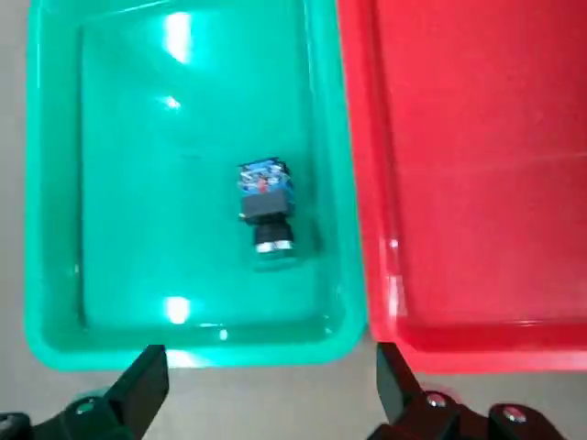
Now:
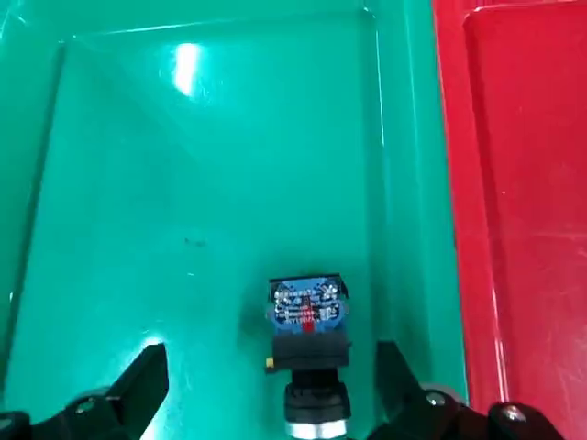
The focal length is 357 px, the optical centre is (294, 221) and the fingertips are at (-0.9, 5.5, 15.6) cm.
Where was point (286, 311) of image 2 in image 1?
[248, 183]
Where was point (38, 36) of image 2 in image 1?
[62, 22]
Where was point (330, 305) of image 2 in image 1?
[274, 176]
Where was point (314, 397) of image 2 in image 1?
[270, 228]
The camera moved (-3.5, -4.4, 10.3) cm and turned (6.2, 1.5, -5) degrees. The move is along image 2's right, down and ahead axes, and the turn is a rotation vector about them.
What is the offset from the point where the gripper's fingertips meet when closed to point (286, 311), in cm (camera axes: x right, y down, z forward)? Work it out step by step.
Same point in image 1: (248, 183)
Lens distortion: small
Corrected for the turn = (248, 183) rotated by (-6.2, -1.5, 5) degrees = (241, 217)
Disparity in y = 217 - 311 = -94 px
Pixels from centre = 217 - 221 = -4 px
Depth = (focal length * move down - pixels from centre * move ahead) / disparity = (357 * (-4.4) - (-4) * 10.3) / (-94) = (-1570.8 - (-41.2)) / (-94) = -1529.6 / (-94) = 16.3 cm
Right of the camera = (x - centre x) * depth / focal length = (286 - 294) * 16.3 / 357 = -0.4 cm
Down from the camera = (y - centre y) * depth / focal length = (311 - 221) * 16.3 / 357 = 4.1 cm
Offset = (right, down, depth) - fingertips = (-0.4, 4.1, 16.3) - (-0.9, 5.5, 15.6) = (0.5, -1.4, 0.7) cm
Between the fingers? maybe
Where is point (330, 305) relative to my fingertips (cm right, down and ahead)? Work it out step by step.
Same point in image 1: (274, 176)
Lens distortion: small
Corrected for the turn = (274, 176) rotated by (-6.2, -1.5, 5) degrees = (267, 213)
Disparity in y = 213 - 305 = -92 px
Pixels from centre = 213 - 221 = -8 px
Depth = (focal length * move down - pixels from centre * move ahead) / disparity = (357 * (-4.4) - (-8) * 10.3) / (-92) = (-1570.8 - (-82.4)) / (-92) = -1488.4 / (-92) = 16.2 cm
Right of the camera = (x - centre x) * depth / focal length = (330 - 294) * 16.2 / 357 = 1.6 cm
Down from the camera = (y - centre y) * depth / focal length = (305 - 221) * 16.2 / 357 = 3.8 cm
Offset = (right, down, depth) - fingertips = (1.6, 3.8, 16.2) - (-0.9, 5.5, 15.6) = (2.5, -1.7, 0.6) cm
Between the fingers? maybe
